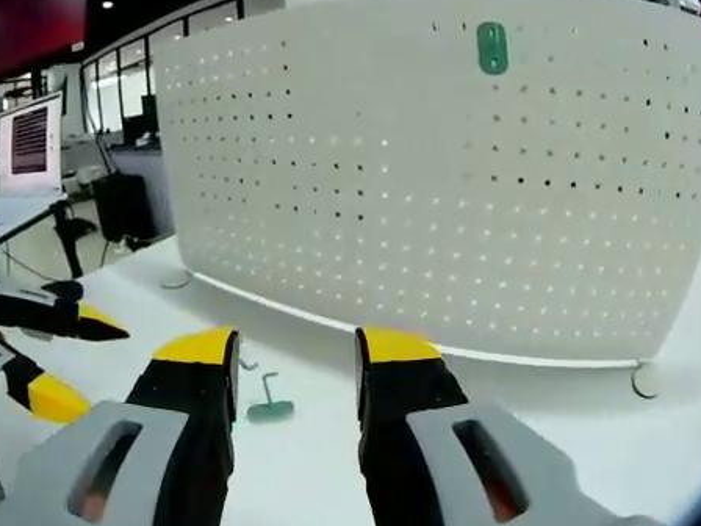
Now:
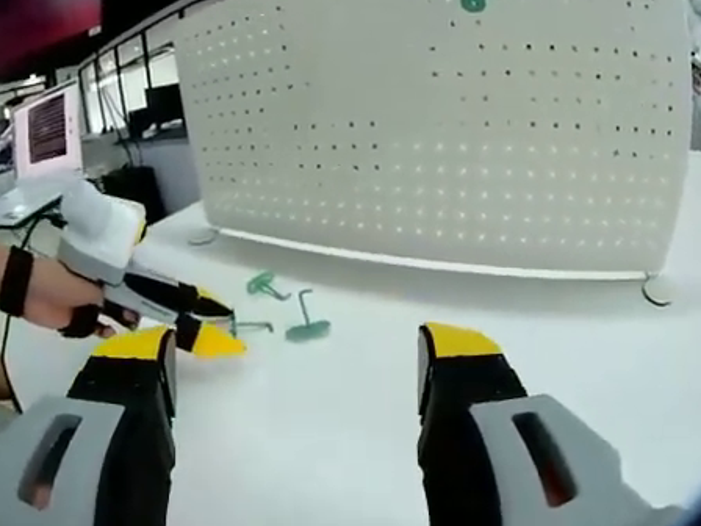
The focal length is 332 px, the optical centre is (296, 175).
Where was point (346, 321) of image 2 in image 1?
[312, 402]
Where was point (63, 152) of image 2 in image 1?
[43, 168]
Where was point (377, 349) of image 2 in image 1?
[340, 441]
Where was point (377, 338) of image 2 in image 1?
[342, 428]
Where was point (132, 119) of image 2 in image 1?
[127, 125]
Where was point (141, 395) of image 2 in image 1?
on the gripper
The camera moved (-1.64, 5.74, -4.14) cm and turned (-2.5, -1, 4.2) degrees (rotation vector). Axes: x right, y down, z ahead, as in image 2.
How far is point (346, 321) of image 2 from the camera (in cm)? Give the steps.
In image 1: (312, 402)
Lens distortion: too large to triangulate
Estimated depth ≈ 31.5 cm
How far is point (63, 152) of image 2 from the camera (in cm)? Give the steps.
In image 1: (43, 168)
Lens distortion: too large to triangulate
Estimated depth ≈ 67.4 cm
